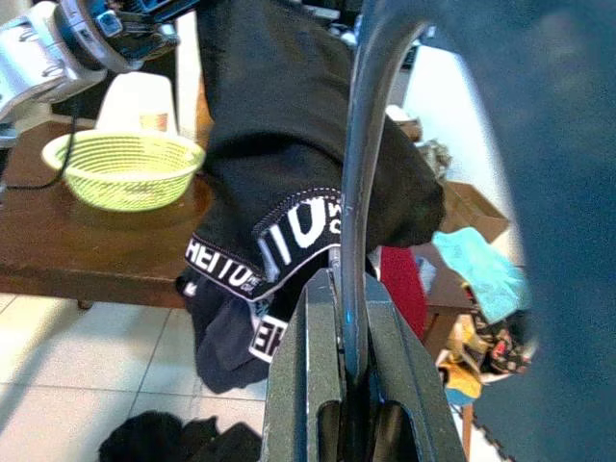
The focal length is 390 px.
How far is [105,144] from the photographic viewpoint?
0.90 metres

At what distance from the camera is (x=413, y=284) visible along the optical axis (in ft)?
2.18

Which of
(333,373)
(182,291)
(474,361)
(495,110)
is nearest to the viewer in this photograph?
(495,110)

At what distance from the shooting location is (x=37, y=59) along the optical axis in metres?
0.24

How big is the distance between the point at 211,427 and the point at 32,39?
1.06 meters

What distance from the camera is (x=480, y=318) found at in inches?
34.12

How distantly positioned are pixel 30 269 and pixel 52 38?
48.1 cm

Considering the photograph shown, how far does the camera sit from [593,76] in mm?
39

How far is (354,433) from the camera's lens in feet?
0.23

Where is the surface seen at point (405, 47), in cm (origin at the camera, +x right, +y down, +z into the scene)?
(1.3, -2.4, 5.3)

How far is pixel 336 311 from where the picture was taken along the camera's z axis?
7.8cm

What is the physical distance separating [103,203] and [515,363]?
3.003ft

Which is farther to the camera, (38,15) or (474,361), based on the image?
(474,361)

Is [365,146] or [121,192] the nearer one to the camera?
[365,146]

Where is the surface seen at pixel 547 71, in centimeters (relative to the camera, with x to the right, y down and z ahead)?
(2.5, -1.6, 4.0)

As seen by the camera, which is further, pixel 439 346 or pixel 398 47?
pixel 439 346

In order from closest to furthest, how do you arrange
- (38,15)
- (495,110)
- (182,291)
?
(495,110), (38,15), (182,291)

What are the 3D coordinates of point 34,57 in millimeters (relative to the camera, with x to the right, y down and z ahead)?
(-167, -103, 242)

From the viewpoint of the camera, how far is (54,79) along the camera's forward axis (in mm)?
249

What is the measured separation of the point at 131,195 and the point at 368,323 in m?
0.76

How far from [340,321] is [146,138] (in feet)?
3.20

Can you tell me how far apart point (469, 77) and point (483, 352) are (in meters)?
0.94

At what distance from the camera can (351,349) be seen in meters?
0.07
